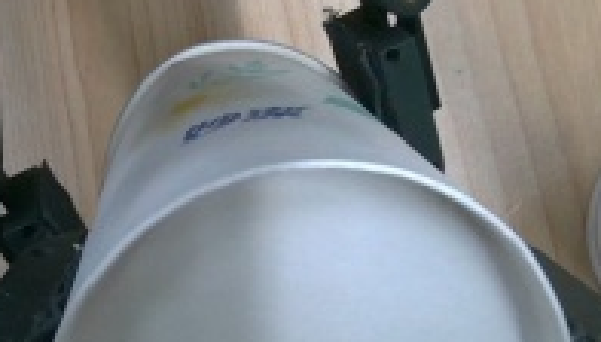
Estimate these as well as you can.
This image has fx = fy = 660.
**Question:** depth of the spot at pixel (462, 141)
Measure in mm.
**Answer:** Estimated at 210 mm.

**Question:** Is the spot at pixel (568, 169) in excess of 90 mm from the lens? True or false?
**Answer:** True

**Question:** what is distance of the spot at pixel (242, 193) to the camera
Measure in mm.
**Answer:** 66 mm from the camera.

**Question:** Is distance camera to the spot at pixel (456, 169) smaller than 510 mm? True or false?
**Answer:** True

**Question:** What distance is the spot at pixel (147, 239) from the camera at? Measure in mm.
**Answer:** 65 mm, roughly.

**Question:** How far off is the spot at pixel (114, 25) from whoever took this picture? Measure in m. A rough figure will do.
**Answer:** It's 0.21 m away.

